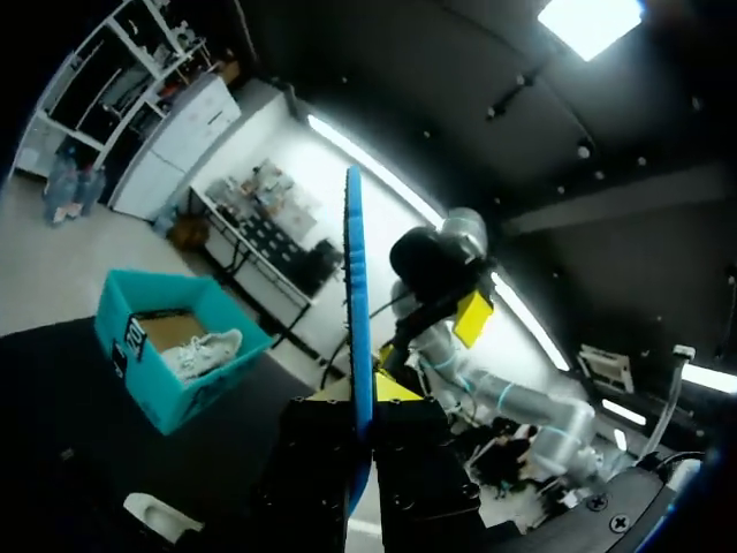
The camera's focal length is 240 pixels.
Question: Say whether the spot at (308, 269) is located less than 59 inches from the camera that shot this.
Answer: no

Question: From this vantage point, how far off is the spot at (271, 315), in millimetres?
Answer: approximately 3081 millimetres

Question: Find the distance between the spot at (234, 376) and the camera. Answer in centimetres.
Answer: approximately 49.2 centimetres

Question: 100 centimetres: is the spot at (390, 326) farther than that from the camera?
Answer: yes

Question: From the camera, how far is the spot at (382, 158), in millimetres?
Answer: approximately 2741 millimetres

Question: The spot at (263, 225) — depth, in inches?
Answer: approximately 104.2 inches

